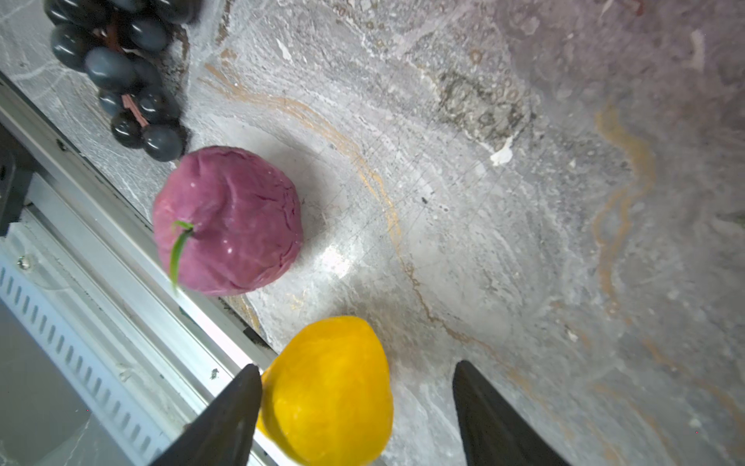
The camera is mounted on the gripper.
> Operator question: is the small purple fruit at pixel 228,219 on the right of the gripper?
nope
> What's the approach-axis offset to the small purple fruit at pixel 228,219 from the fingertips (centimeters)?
about 2.0 cm
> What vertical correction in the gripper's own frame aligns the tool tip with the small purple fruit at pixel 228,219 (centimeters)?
up: 5.0 cm
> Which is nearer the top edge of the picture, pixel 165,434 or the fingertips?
the fingertips
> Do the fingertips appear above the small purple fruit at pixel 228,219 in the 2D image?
nope
